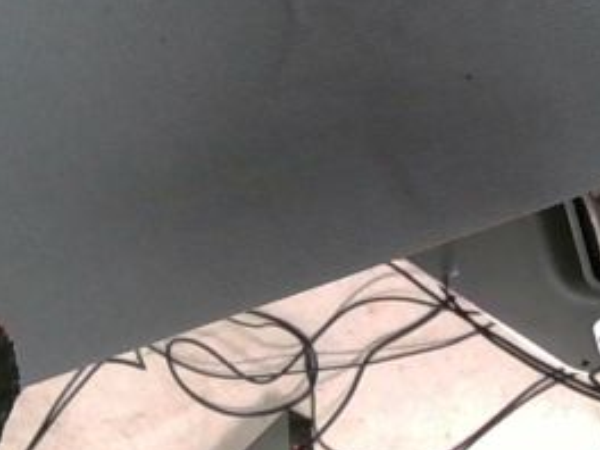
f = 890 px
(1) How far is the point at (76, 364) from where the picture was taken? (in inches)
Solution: 9.3 in.
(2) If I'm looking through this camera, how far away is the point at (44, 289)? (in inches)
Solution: It's about 8.8 in away.
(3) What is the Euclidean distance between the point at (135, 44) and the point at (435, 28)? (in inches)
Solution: Estimated: 2.6 in.
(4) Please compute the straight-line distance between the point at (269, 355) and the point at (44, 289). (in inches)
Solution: approx 43.0 in
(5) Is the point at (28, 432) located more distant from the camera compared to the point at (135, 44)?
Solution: yes
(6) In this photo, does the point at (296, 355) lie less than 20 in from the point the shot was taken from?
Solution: no
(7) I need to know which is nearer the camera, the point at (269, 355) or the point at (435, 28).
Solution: It's the point at (435, 28).
